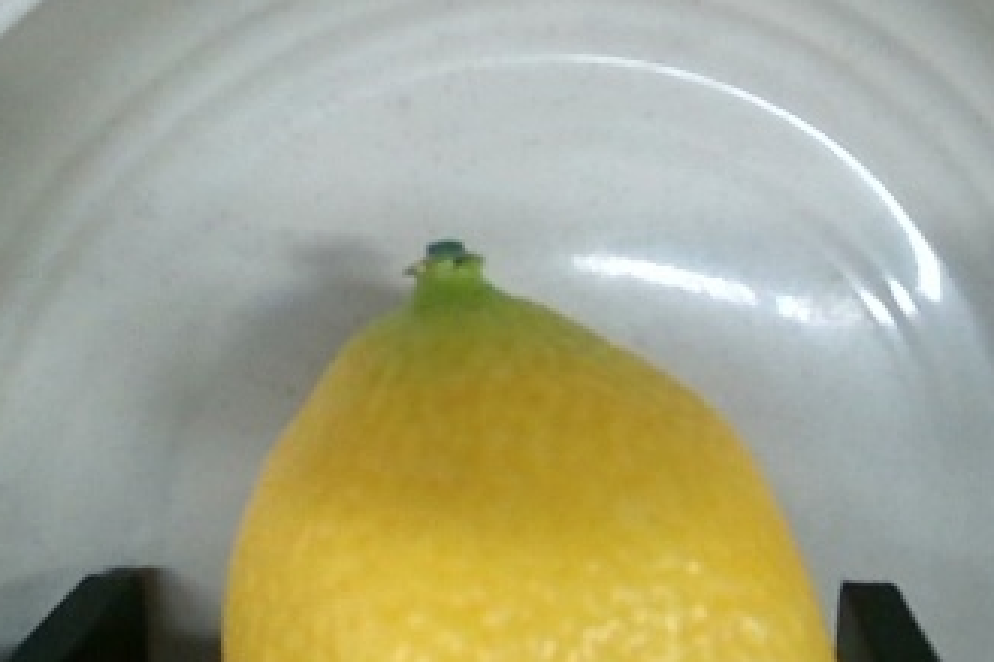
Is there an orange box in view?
No.
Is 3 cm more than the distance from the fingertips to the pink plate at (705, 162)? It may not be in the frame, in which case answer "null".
null
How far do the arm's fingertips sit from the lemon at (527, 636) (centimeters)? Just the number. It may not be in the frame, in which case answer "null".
6.9
